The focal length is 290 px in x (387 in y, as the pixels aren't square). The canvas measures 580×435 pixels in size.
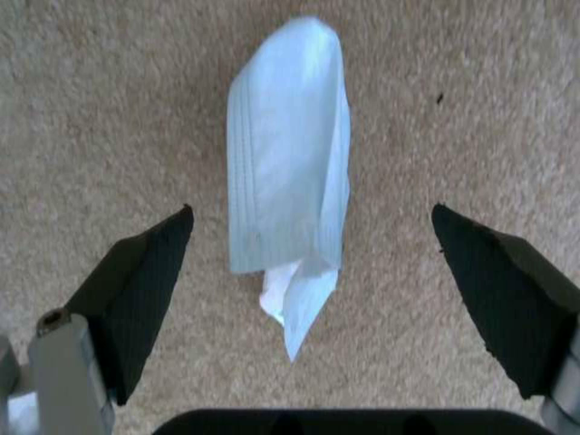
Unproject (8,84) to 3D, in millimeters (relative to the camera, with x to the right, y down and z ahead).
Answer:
(-125, -45, 128)

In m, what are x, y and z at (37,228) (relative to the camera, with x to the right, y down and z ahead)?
(-0.125, 0.003, 0.143)

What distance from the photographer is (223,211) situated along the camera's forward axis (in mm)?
155

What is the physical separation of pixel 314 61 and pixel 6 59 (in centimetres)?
13.3

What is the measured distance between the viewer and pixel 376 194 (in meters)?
0.161

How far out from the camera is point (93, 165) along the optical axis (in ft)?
0.456

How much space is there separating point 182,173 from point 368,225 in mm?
102

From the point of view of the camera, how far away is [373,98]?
14.8 centimetres

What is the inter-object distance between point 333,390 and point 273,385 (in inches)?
1.53

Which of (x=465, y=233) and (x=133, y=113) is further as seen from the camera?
(x=133, y=113)

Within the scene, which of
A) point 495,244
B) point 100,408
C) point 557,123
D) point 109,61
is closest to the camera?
point 100,408

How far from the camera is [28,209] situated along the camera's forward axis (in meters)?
0.140

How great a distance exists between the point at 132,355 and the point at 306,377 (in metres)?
0.128

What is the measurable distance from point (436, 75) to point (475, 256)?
0.084m

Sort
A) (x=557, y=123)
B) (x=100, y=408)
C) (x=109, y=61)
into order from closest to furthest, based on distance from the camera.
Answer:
(x=100, y=408), (x=109, y=61), (x=557, y=123)

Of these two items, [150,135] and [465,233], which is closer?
[465,233]

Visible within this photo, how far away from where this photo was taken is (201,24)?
133 millimetres

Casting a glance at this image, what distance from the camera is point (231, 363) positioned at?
0.176m

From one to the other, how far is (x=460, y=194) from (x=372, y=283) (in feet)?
0.205

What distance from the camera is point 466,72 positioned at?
15.1 centimetres

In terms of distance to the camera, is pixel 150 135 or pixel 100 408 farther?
pixel 150 135

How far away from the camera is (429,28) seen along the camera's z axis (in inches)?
5.67

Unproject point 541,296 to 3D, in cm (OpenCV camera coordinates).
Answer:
(6.4, 1.5, 7.5)
